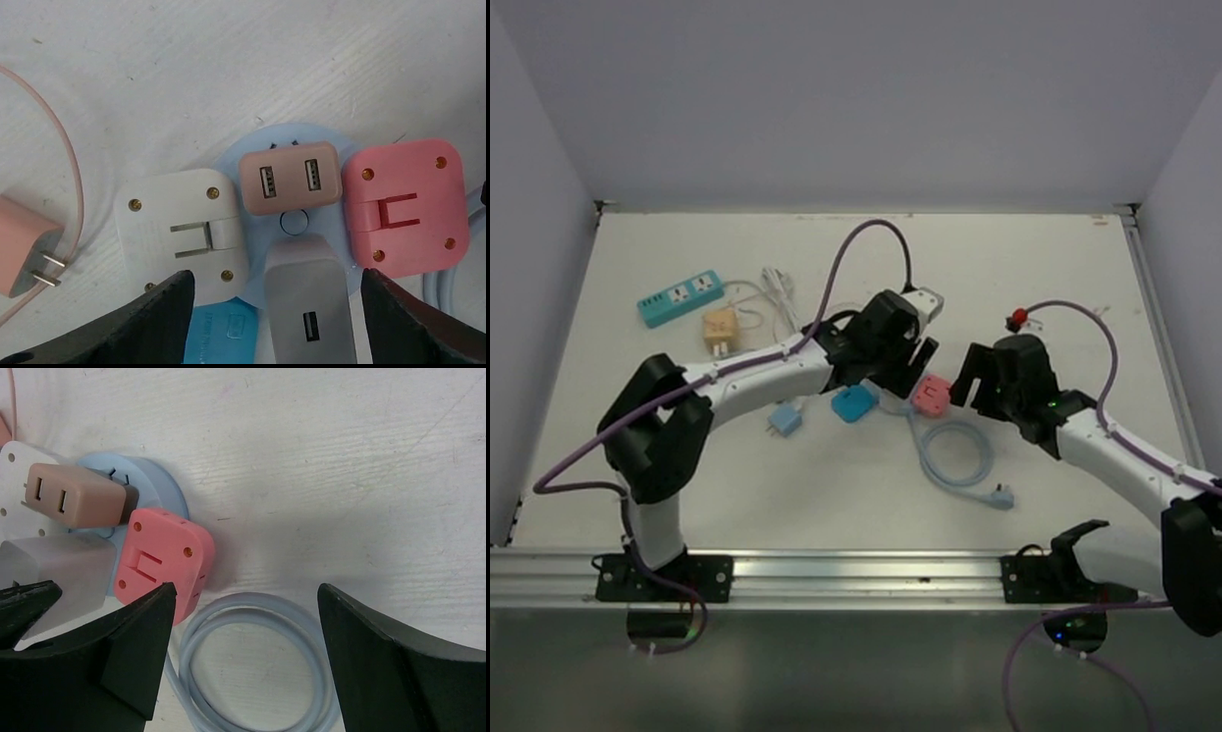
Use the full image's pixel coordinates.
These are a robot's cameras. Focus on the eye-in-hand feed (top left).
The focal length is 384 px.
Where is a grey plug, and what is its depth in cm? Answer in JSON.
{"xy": [310, 315], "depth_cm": 14.6}
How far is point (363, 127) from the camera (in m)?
0.223
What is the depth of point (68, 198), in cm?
21.9
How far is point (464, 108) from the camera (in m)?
0.225
